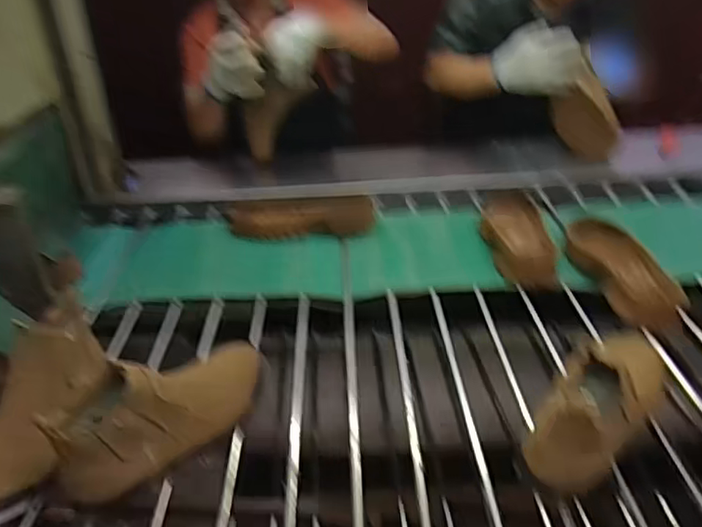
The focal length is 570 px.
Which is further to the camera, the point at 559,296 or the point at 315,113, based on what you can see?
the point at 315,113

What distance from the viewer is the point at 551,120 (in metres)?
1.356

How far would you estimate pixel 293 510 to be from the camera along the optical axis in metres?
0.598

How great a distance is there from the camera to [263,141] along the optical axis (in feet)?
4.212

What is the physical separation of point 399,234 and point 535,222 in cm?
25.4

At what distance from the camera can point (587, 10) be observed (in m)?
1.489

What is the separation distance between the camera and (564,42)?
1.287 metres

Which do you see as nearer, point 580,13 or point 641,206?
point 641,206

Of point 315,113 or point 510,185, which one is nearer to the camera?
point 510,185

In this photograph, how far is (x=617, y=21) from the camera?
144.0 cm

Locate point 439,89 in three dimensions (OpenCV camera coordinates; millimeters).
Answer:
(245, -490, 1622)

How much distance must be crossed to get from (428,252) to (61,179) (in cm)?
78.2

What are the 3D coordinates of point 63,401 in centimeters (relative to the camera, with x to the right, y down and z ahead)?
(-34.4, 16.6, 66.0)

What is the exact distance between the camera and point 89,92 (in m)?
1.190

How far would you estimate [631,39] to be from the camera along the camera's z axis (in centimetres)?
143.0

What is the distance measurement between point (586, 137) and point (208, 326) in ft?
3.134

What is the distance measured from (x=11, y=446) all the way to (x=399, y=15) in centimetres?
138.5

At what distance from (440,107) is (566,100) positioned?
1.287 feet

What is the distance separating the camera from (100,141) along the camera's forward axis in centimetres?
123.8

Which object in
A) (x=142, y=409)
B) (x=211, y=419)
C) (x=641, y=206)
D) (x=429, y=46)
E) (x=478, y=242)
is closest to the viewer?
(x=142, y=409)

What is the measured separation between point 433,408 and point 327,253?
358 mm

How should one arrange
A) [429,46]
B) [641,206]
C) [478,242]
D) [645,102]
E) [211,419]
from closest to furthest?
[211,419] < [478,242] < [641,206] < [645,102] < [429,46]

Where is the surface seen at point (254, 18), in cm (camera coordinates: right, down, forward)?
(-24.9, -63.0, 145.9)
